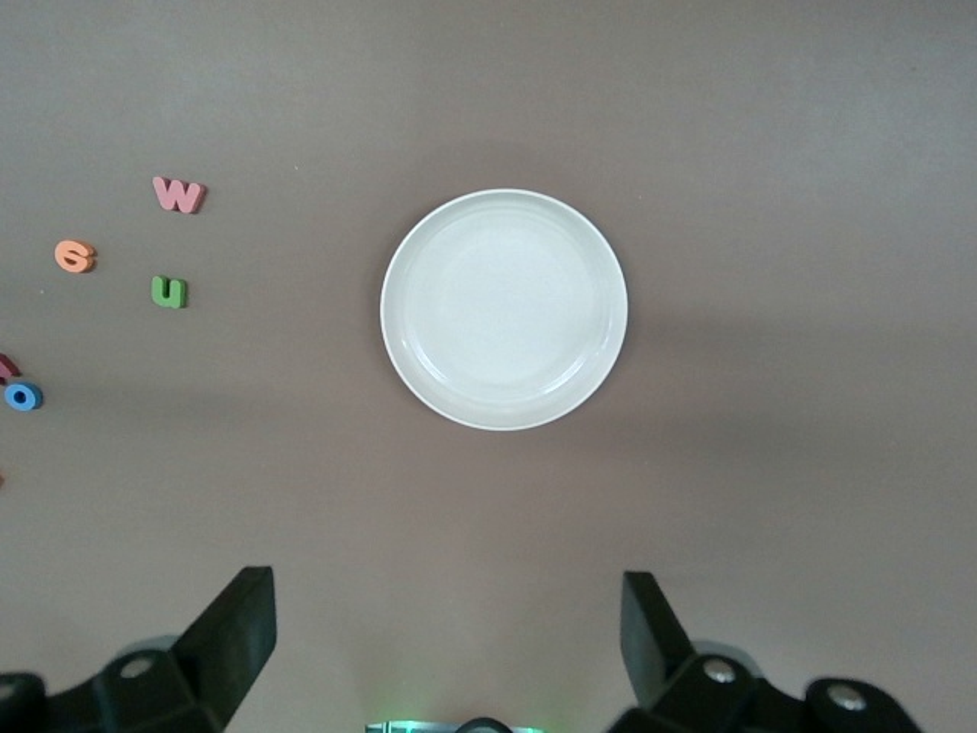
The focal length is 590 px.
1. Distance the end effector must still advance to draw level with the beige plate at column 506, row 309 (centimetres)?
Approx. 34.2 centimetres
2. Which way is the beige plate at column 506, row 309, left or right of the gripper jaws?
Right
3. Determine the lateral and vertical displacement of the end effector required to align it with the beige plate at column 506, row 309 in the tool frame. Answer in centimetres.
Right: 2.5 centimetres; up: 7.1 centimetres
